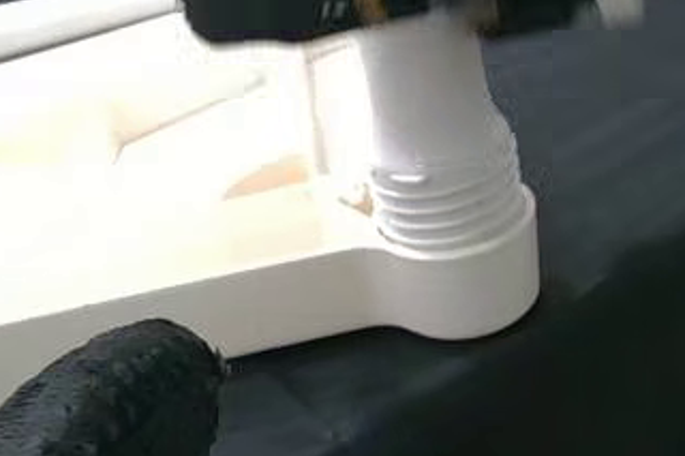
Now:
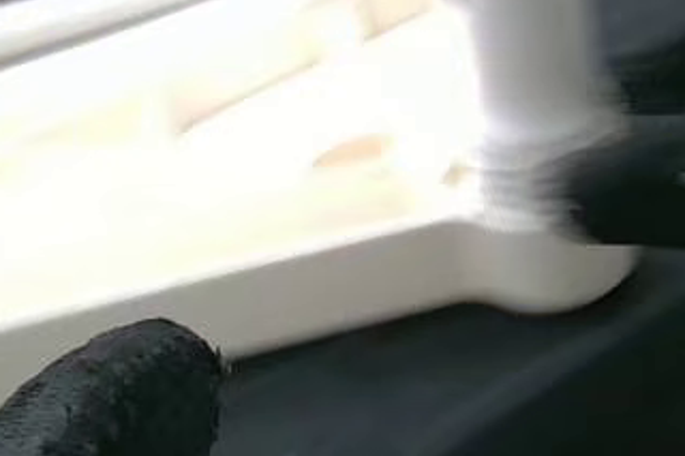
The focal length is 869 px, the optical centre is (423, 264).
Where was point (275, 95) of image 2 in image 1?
[210, 116]
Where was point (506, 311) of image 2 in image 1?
[414, 335]
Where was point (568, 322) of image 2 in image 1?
[471, 346]
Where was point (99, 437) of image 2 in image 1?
on the gripper
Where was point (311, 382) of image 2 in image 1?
[226, 401]
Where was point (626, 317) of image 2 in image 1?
[525, 342]
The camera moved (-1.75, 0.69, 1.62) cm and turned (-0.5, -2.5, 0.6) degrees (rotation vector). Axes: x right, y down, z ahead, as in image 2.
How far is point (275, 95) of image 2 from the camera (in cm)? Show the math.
Match in image 1: (210, 116)
Lens distortion: small
Without the rotation = (210, 116) rotated by (0.5, 2.5, -0.6) degrees = (248, 112)
Disparity in x = 248 − 275 = -27 px
Pixels from centre = 248 − 423 = -175 px
Depth = (focal length × move right − pixels from centre × move ahead) / disparity = (869 × (-1.75) − (-175) × 1.62) / (-27) = (-1520.75 − (-283.5)) / (-27) = -1237.25 / (-27) = 45.8 cm
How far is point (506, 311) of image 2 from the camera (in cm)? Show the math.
Match in image 1: (414, 335)
Lens distortion: small
Without the rotation = (414, 335) rotated by (0.5, 2.5, -0.6) degrees = (453, 327)
Disparity in x = 453 − 506 = -53 px
Pixels from centre = 453 − 423 = 30 px
Depth = (focal length × move right − pixels from centre × move ahead) / disparity = (869 × (-1.75) − 30 × 1.62) / (-53) = (-1520.75 − 48.6) / (-53) = -1569.35 / (-53) = 29.6 cm
